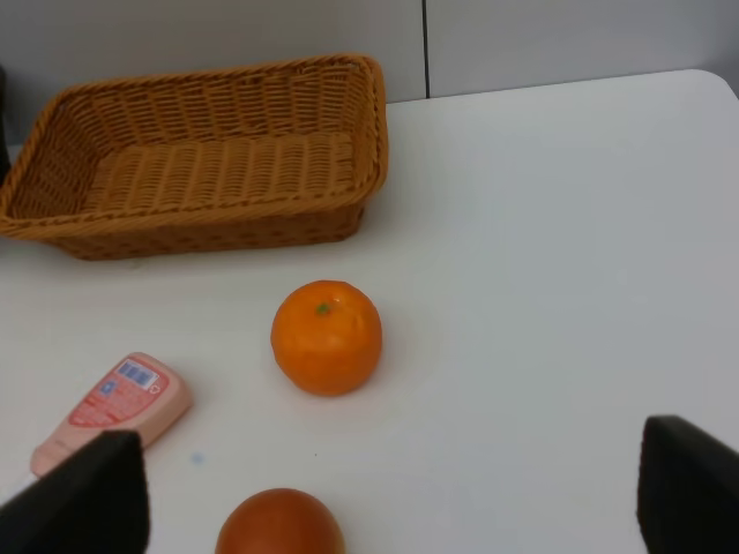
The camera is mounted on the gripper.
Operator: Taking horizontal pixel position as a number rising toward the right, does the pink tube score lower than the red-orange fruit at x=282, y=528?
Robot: Yes.
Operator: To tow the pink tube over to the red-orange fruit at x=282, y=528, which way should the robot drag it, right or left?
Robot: Right.
